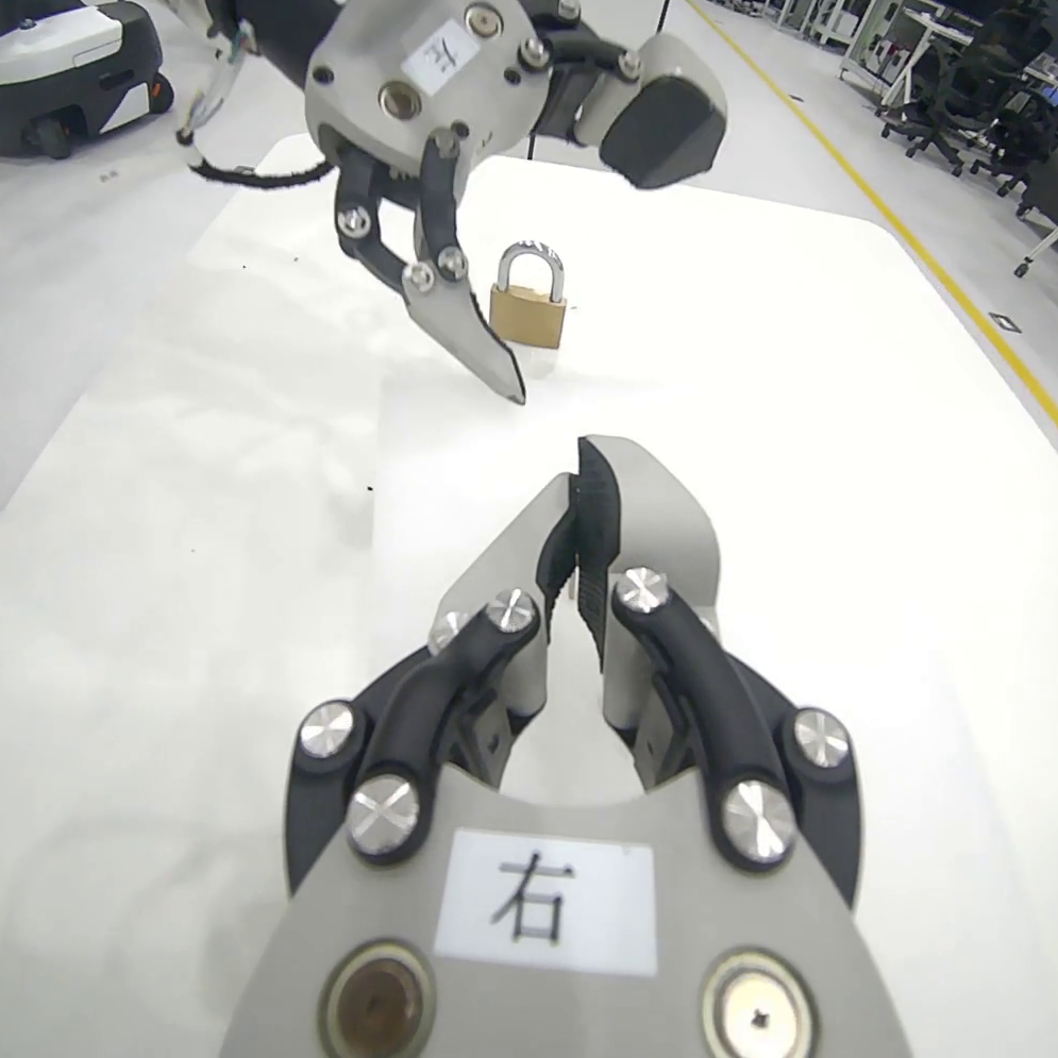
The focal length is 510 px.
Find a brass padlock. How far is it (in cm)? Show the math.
Location: (529, 303)
Edge pixels: (490, 288), (565, 299)
Size in the image = sqrt((565 - 490)^2 + (299 - 288)^2) = 76 px
Physical size: about 4.4 cm
Distance from the camera = focal length * physical size / size in the image = 510 * 4.4 / 76 = 29.5 cm
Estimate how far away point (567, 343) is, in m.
0.32
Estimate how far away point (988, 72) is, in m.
2.90
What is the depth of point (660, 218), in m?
0.45
